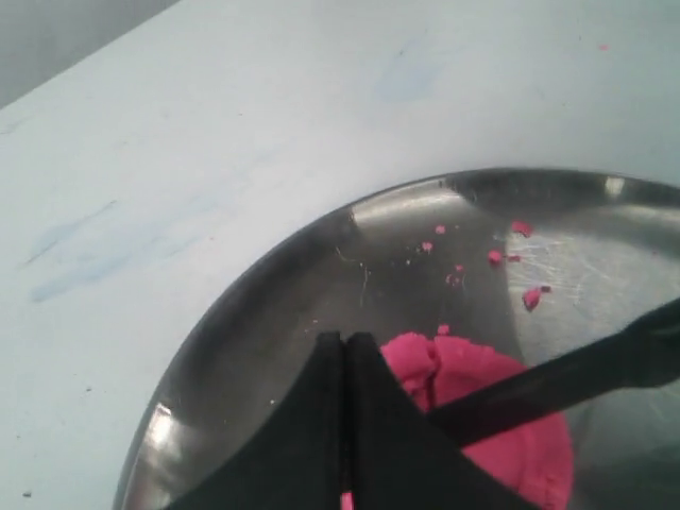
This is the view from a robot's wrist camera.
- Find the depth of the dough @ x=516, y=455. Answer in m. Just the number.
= 0.134
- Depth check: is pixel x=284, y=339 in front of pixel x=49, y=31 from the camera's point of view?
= yes
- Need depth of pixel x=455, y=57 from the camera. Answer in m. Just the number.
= 0.360
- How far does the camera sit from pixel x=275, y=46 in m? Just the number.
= 0.413
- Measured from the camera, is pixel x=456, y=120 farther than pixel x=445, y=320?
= yes
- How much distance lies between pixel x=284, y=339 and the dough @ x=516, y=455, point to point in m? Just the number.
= 0.098
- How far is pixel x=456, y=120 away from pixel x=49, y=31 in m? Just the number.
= 0.378
